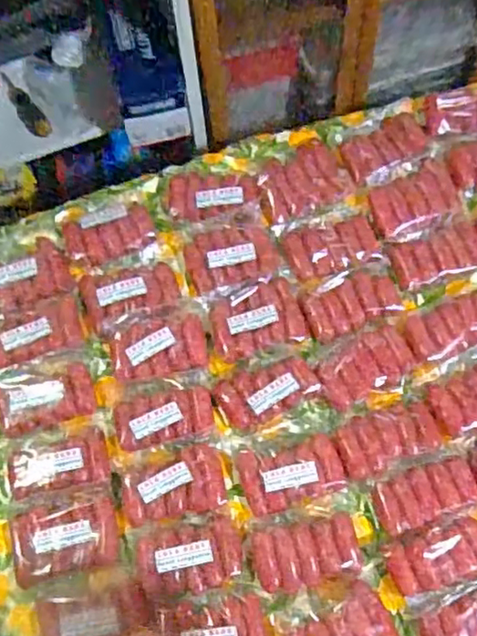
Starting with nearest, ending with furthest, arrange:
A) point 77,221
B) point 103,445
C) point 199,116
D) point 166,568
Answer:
point 166,568 → point 103,445 → point 77,221 → point 199,116

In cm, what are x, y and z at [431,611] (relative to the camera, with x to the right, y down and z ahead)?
(23.0, 35.1, 67.9)

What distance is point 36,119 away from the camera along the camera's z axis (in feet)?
3.941

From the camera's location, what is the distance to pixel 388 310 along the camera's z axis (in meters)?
0.859

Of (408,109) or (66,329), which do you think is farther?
(408,109)

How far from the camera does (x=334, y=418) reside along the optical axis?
81.1 cm

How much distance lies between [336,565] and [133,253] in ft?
1.712

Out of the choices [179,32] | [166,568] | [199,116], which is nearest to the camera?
[166,568]

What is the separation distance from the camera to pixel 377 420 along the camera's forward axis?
790 mm

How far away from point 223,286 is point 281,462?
26.3 centimetres

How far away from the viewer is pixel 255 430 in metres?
0.804

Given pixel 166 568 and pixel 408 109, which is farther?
pixel 408 109

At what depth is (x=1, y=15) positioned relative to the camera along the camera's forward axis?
1.106 meters

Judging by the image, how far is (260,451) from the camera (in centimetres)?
78.8

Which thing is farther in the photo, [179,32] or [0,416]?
[179,32]

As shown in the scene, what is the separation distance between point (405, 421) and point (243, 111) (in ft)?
2.387

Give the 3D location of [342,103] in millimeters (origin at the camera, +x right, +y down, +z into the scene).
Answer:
(206, -411, 1290)

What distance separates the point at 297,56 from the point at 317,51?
0.036 meters

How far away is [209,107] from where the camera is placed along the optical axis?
3.971 feet

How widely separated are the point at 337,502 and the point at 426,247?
38.5 cm

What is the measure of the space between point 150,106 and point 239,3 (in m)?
0.212

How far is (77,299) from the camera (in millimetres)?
887

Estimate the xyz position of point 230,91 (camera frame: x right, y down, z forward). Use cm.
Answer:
(-1.5, -40.6, 121.1)
